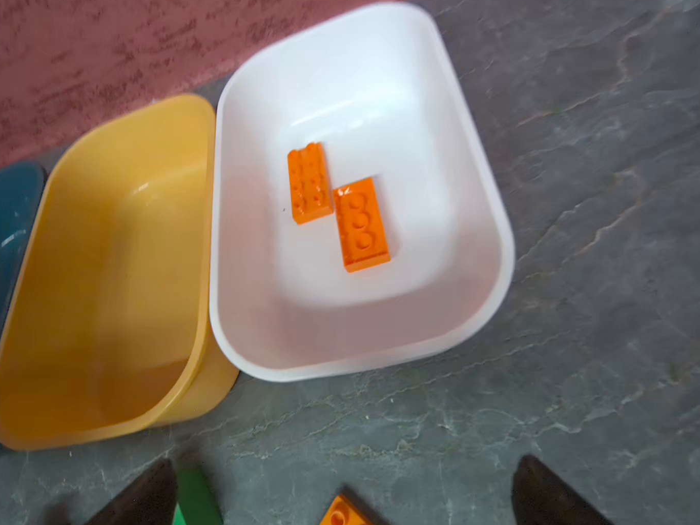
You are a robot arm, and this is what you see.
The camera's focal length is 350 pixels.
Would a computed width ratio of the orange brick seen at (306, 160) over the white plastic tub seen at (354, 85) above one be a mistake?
Yes.
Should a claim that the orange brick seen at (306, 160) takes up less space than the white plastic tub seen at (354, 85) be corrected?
No.
